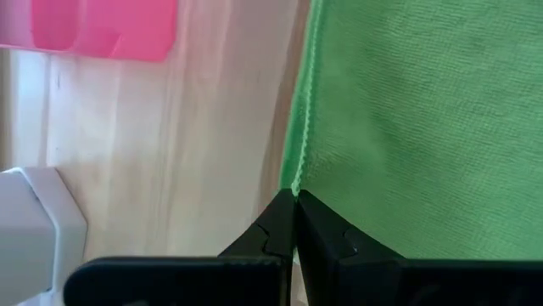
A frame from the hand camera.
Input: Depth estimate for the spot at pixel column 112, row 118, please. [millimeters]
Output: Close to 225 millimeters.
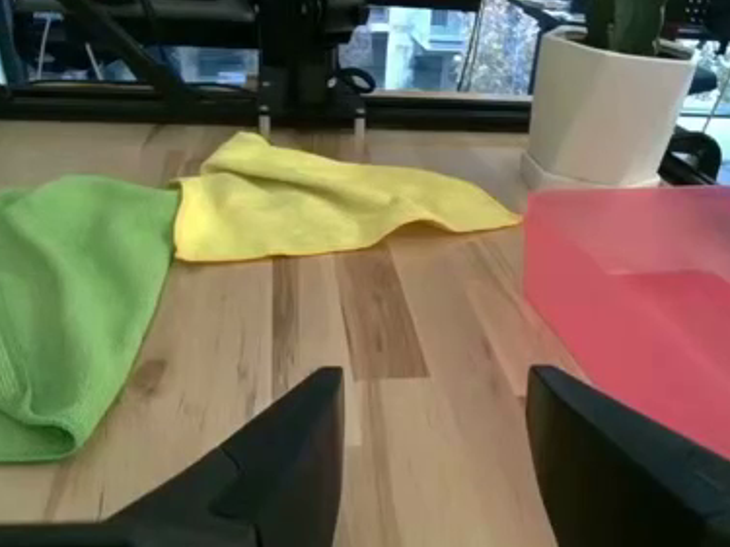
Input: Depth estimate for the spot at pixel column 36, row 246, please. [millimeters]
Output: Close to 414 millimeters.
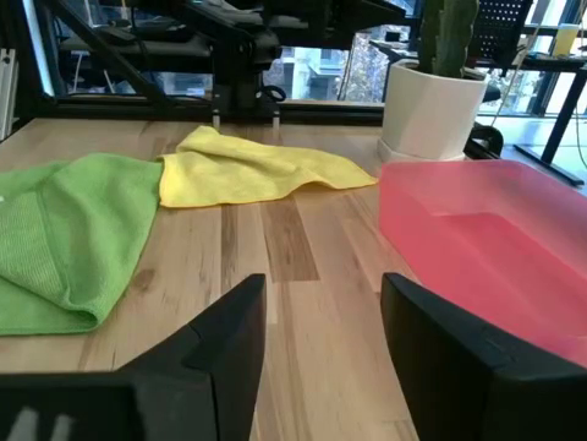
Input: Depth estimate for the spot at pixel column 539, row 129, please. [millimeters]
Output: Close to 3651 millimeters.
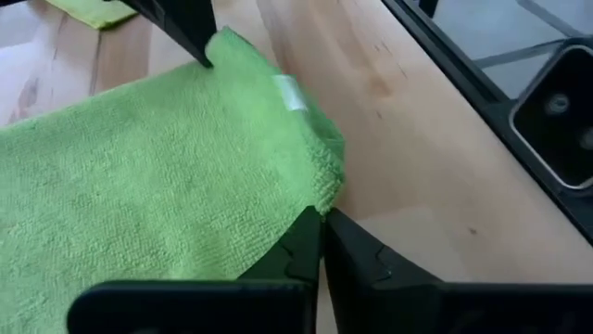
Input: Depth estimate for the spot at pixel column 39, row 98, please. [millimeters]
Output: Close to 204 millimeters.
